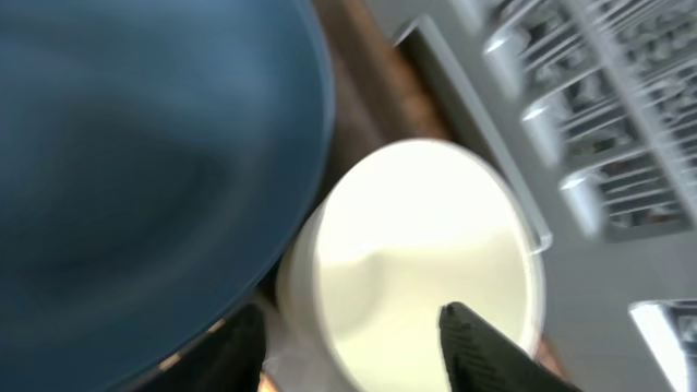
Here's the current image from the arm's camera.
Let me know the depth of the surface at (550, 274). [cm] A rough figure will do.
20 cm.
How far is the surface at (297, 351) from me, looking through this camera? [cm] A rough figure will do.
16 cm.
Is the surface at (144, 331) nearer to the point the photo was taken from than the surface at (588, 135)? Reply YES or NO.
YES.
